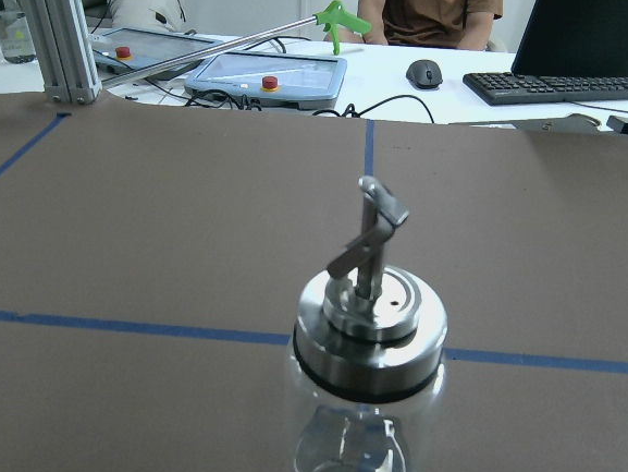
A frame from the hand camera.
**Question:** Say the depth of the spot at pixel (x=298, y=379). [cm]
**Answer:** 17.0 centimeters

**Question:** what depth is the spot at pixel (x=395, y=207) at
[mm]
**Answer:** 145 millimeters

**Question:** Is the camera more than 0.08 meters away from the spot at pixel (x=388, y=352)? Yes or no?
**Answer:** yes

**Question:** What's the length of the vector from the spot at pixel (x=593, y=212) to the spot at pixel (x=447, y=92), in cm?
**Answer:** 60.0 centimeters

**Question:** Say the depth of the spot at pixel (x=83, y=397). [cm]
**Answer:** 32.9 centimeters

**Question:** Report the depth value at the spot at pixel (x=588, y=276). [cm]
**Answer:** 44.3 centimeters

